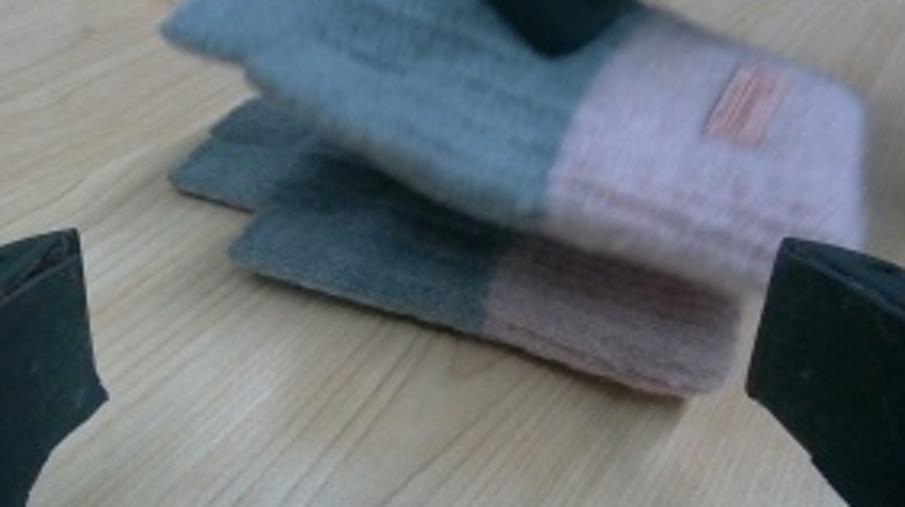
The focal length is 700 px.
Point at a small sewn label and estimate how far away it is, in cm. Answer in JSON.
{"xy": [746, 107], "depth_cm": 13.9}
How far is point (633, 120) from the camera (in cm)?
14.0
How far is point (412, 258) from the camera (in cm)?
17.7
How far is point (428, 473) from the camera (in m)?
0.141
